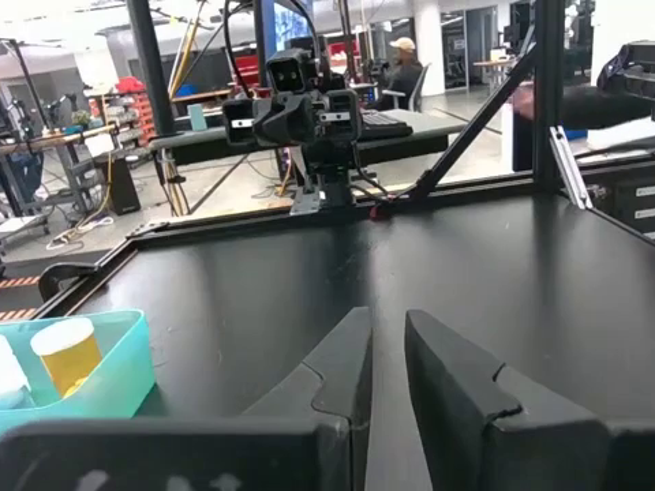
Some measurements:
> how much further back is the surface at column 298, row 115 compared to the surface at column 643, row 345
Close to 8.7 in.
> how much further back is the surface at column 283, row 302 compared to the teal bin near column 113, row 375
Close to 4.5 in.
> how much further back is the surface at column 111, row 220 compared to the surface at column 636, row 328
Close to 123.9 in.
